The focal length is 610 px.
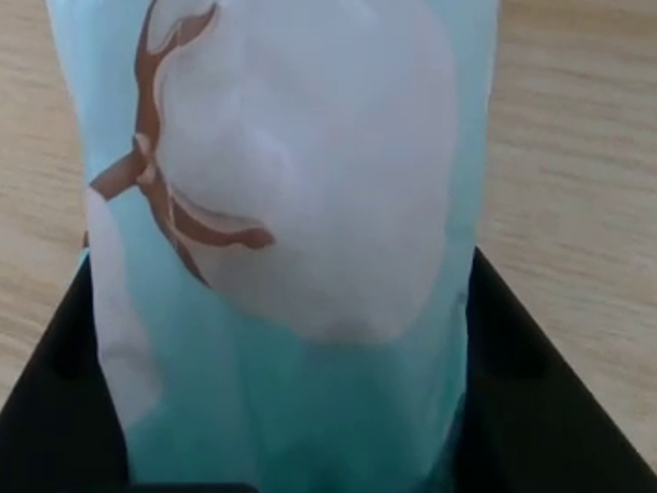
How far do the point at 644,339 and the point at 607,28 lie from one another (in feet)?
0.272

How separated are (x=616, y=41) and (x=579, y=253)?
59mm

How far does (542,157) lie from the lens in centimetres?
17.1

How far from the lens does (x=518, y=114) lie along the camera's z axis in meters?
0.173

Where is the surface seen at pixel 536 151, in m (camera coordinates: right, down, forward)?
(0.054, -0.026, 0.171)

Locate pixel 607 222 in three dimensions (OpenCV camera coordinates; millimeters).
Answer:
(70, -7, 168)

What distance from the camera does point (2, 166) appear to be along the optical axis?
0.572 feet

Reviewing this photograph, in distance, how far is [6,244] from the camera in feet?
0.561

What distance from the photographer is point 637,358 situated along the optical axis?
0.163 metres

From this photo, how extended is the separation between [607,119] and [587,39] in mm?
23

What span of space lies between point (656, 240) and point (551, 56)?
0.181 ft

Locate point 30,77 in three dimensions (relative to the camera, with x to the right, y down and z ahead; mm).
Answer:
(-94, -54, 178)

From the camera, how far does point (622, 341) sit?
0.536 feet

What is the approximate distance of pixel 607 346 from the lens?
16.3cm

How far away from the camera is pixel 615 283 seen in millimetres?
166

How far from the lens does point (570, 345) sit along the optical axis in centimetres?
16.3
